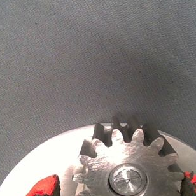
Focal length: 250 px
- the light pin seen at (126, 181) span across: 1.4 centimetres.
